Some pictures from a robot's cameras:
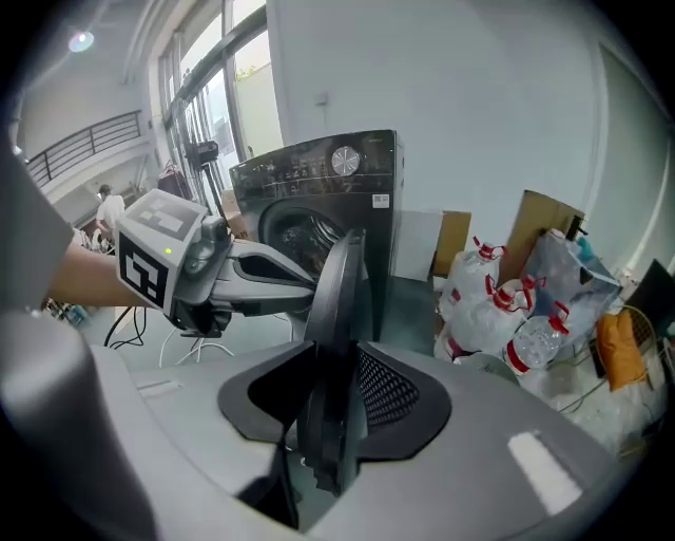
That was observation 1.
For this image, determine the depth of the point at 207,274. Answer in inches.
4.4 inches.
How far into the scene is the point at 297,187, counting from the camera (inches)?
15.8 inches.
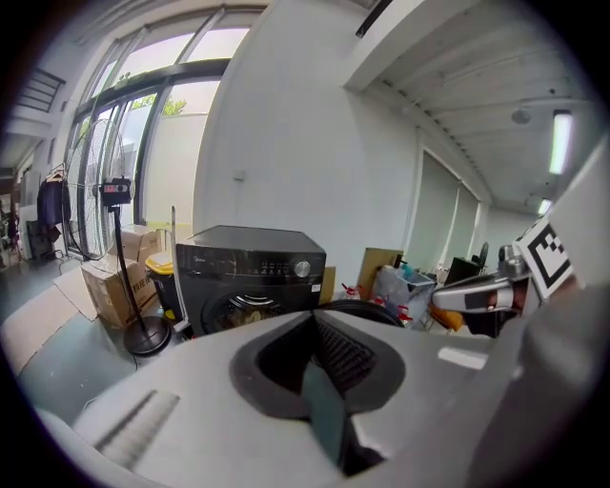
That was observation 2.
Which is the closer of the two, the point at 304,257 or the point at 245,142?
The point at 304,257.
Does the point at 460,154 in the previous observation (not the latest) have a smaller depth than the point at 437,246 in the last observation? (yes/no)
Yes.
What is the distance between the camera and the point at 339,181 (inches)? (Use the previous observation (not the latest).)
13.9 inches.
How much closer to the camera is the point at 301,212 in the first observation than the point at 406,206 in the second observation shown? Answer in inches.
41.4 inches.
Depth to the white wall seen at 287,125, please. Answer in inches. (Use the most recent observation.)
39.8 inches.
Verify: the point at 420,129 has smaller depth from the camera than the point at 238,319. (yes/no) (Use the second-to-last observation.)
Yes.
